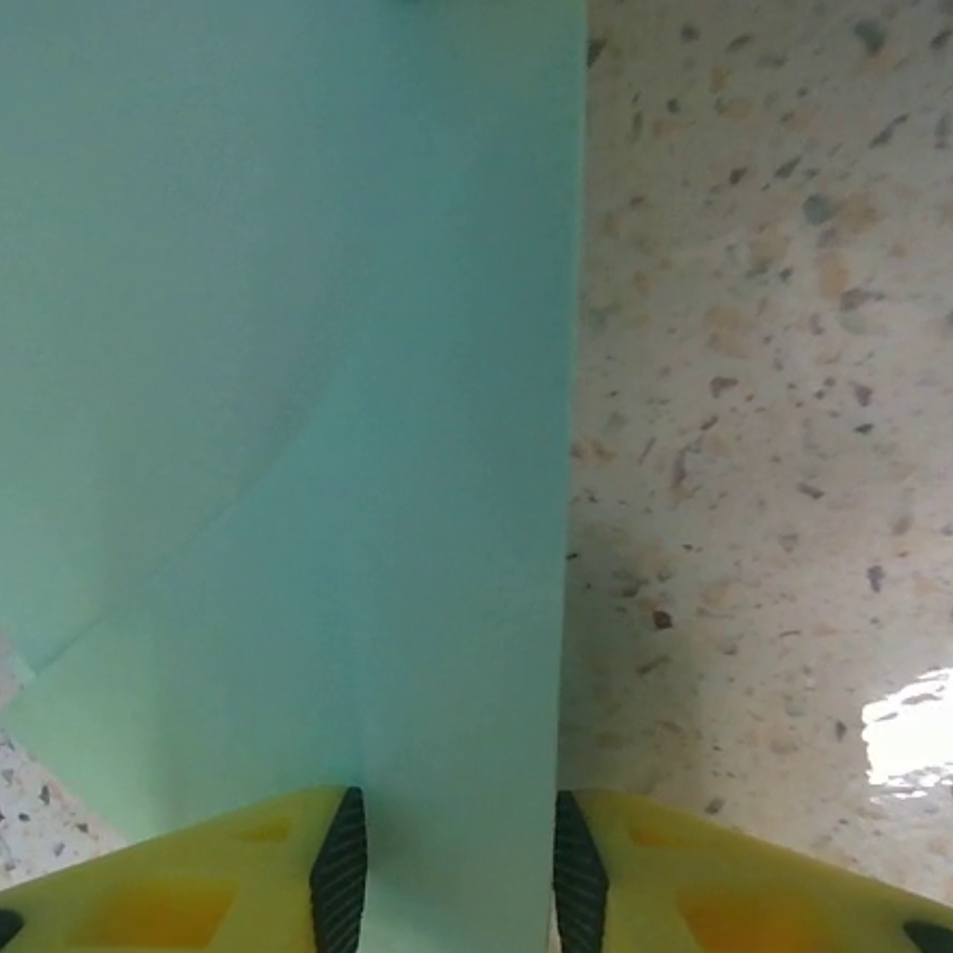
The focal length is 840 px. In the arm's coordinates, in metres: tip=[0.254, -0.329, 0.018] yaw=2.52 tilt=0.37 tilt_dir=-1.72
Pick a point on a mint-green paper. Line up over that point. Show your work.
Mint-green paper: at (180, 297)
Spot straight below the gripper: (469, 796)
Gap right in the image ≈ -0.033 m
Gap up in the image ≈ 0.059 m
Image right, in the arm's axes = (cos(yaw), sin(yaw)) = (cos(2.52), sin(2.52)) = (-0.813, 0.582)
Image up, in the arm's axes = (-sin(yaw), cos(yaw)) = (-0.582, -0.813)
Move = gap right * image right + gap up * image up = -0.033 * (-0.813, 0.582) + 0.059 * (-0.582, -0.813) = (-0.008, -0.067) m
Target = tip + move = (0.254, -0.329) + (-0.008, -0.067) = (0.246, -0.396) m
Distance to move = sqrt((-0.008)^2 + (-0.067)^2) = 0.067 m
Lined up to begin with (within 0.02 m)? 0.067 >= 0.02, so no
